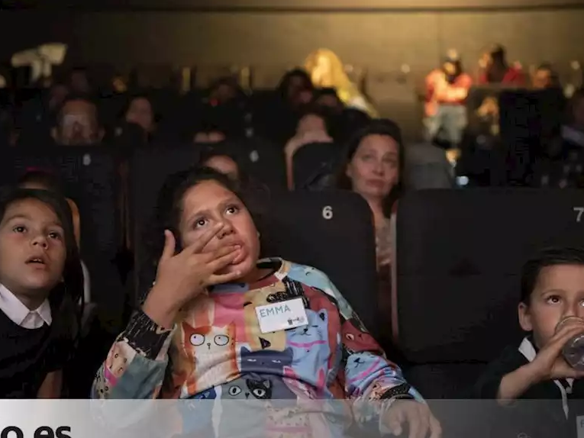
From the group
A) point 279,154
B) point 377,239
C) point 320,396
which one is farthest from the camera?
point 279,154

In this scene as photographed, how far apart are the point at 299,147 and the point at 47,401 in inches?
70.3

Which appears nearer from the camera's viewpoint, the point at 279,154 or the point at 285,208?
the point at 285,208

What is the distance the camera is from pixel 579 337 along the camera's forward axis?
187 centimetres

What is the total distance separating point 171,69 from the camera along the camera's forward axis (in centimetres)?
823

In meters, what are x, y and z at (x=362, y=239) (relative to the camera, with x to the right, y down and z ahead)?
(0.15, 0.04, 2.16)

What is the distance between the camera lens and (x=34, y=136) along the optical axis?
3.79 m

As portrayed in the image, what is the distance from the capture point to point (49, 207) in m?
2.07

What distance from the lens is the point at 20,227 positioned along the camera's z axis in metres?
2.04

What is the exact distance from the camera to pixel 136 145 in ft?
11.8

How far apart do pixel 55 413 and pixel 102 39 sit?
6467 mm

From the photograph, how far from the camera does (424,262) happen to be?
2172 mm

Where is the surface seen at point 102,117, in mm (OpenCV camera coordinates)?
(-797, -426, 4346)

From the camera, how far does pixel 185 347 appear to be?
1902mm

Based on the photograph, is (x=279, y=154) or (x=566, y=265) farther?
(x=279, y=154)

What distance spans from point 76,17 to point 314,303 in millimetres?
6398

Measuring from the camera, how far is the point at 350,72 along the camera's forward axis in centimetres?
840

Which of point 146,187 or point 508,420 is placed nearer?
point 508,420

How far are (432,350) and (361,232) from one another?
29 centimetres

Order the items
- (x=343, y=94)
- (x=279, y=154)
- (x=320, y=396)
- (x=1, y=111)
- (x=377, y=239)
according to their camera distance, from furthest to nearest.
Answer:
(x=343, y=94), (x=1, y=111), (x=279, y=154), (x=377, y=239), (x=320, y=396)

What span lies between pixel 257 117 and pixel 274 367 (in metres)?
3.52

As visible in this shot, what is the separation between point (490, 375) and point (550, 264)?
9.9 inches

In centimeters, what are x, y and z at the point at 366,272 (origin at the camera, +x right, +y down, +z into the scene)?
(16, 11, 214)
